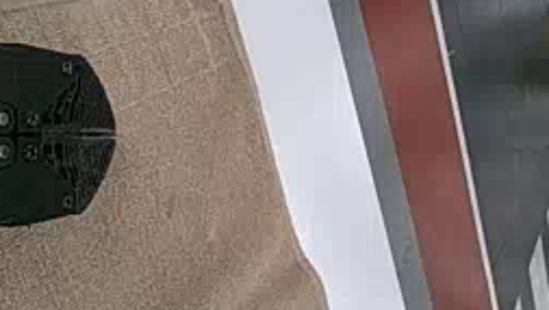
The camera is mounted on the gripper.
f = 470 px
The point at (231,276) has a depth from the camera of 29.6 centimeters.
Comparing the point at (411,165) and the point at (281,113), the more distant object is the point at (411,165).
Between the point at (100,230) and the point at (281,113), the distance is 15.9 centimeters.
